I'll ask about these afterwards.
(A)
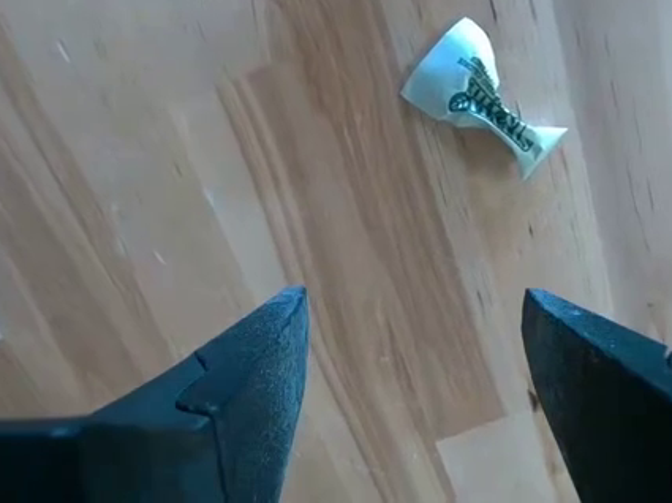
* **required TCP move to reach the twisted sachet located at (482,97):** 26 mm right, then 34 mm up, then 81 mm forward
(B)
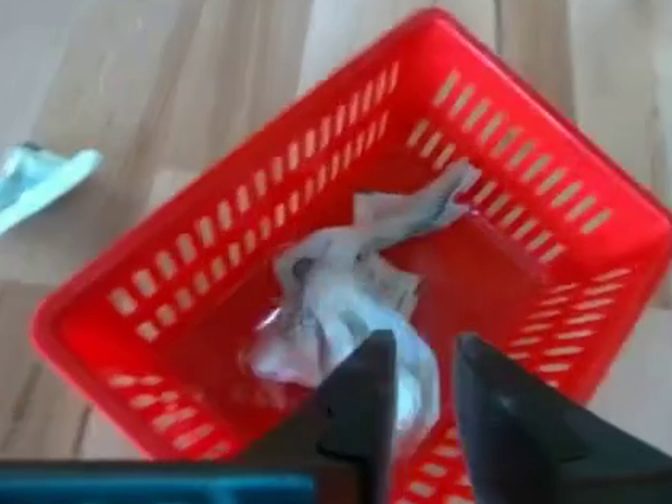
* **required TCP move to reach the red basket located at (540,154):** 45 mm right, then 32 mm up, then 88 mm forward
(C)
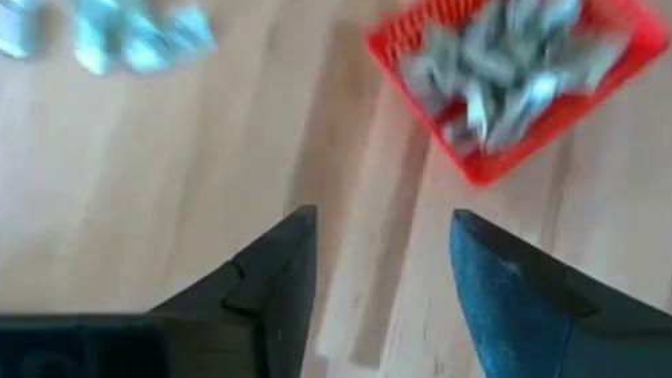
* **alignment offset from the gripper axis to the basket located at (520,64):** 99 mm right, then 15 mm up
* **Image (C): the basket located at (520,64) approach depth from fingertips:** 188 mm
